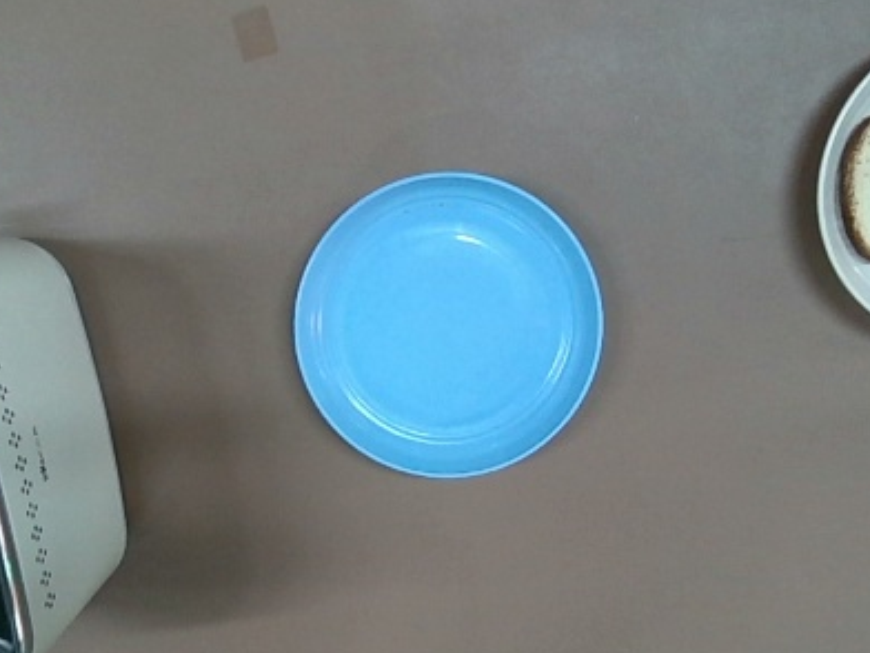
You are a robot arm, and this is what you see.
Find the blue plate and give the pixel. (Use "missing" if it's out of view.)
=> 449,327
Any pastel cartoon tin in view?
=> No
